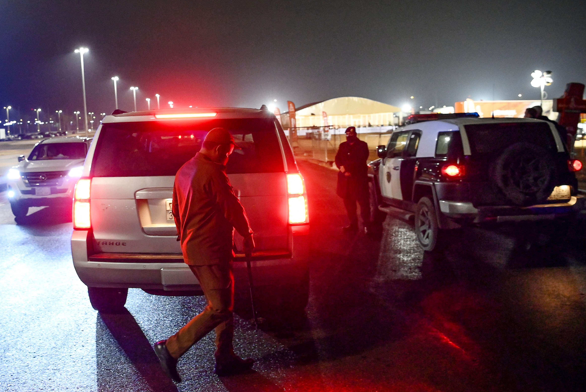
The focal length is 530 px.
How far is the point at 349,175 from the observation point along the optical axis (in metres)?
8.97

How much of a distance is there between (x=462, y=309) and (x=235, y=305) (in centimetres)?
227

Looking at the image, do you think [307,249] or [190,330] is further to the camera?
[307,249]

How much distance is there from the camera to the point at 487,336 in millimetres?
4485

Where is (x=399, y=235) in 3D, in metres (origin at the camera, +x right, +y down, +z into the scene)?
(1.84, 0.68, 9.22)

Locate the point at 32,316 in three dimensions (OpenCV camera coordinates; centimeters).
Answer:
(-254, 118, 521)

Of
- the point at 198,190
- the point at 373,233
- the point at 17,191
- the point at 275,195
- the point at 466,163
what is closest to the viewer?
the point at 198,190

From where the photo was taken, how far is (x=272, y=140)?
4.48 m

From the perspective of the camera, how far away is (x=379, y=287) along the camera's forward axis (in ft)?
19.7

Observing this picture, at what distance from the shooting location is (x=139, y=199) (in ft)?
14.0

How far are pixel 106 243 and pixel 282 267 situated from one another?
4.75ft

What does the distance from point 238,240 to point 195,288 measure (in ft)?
1.65

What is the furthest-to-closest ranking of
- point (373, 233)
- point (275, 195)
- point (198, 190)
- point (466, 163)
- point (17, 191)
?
point (17, 191), point (373, 233), point (466, 163), point (275, 195), point (198, 190)

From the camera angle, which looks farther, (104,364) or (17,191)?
(17,191)

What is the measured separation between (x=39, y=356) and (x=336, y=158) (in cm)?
594

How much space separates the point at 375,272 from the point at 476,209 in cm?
151

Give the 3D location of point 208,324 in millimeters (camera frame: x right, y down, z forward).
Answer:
(-576, 877, 3629)

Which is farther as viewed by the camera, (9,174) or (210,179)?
(9,174)

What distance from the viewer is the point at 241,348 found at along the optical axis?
4318 mm

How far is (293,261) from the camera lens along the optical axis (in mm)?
4317

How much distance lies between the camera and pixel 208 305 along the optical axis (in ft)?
12.1

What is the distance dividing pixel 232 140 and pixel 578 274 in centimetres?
493

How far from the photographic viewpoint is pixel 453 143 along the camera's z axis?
22.7 ft
